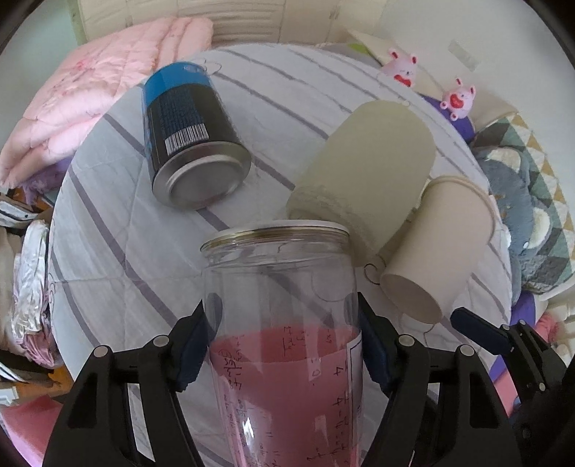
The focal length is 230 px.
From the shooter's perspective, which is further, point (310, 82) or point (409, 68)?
point (409, 68)

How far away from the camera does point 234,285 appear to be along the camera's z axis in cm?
7.5

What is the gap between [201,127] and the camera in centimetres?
10.6

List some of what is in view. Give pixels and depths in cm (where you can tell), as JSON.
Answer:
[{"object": "clear glass jar", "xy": [283, 326]}, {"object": "pale green cup", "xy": [367, 165], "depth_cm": 11.2}, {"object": "pink quilt", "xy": [97, 88]}]

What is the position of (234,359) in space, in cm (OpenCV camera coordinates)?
(-1.8, 4.3, 6.8)

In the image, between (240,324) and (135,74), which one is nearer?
(240,324)

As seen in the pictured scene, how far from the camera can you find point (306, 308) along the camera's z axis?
0.072 meters

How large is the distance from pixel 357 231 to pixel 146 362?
0.351ft

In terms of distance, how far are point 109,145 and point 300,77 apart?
0.229 metres

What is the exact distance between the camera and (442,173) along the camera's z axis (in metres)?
0.211

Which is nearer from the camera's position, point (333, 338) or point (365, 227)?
point (333, 338)

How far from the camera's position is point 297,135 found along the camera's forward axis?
0.189 meters

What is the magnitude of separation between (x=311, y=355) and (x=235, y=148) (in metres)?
0.108

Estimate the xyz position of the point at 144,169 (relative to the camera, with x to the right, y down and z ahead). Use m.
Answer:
(-0.117, -0.053, 0.153)

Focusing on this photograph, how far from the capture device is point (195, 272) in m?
0.133

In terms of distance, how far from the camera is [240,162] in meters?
0.127

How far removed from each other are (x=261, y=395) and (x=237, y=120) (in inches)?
8.06

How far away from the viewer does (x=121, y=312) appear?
0.113 meters
